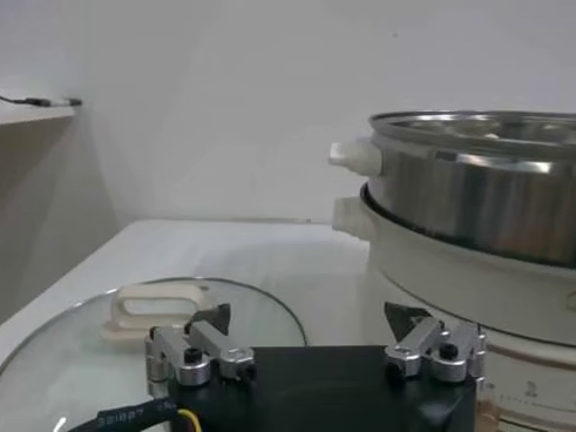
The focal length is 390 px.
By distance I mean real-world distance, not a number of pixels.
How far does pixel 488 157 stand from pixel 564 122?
26.8cm

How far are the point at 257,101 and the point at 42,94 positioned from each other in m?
0.39

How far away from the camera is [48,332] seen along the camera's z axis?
0.40 m

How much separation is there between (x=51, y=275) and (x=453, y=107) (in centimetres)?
84.8

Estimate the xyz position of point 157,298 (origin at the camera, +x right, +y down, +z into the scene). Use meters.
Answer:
(-0.118, 0.075, 0.348)

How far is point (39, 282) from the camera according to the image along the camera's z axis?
31.99 inches

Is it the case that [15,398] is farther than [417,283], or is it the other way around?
[15,398]

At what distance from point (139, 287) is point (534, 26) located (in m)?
0.67

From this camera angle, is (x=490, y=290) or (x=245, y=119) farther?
(x=245, y=119)

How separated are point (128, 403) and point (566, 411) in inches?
12.89

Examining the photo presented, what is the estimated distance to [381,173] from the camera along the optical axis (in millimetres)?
322

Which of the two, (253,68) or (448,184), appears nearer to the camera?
(448,184)

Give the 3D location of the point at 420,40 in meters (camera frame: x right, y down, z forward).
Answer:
(0.211, -0.278, 0.611)

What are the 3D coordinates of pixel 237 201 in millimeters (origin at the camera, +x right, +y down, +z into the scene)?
(-95, -27, 725)

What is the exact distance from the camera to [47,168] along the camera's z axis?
2.382 ft

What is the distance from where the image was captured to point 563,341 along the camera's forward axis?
244mm

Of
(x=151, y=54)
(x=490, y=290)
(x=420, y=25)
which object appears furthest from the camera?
(x=151, y=54)

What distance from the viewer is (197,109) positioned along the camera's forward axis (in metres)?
0.67

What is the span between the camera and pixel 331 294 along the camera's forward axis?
488 millimetres

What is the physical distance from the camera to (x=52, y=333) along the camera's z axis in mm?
402

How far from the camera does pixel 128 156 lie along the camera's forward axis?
70.9 centimetres

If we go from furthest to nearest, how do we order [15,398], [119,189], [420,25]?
1. [119,189]
2. [420,25]
3. [15,398]

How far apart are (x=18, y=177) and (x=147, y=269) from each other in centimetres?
40.0
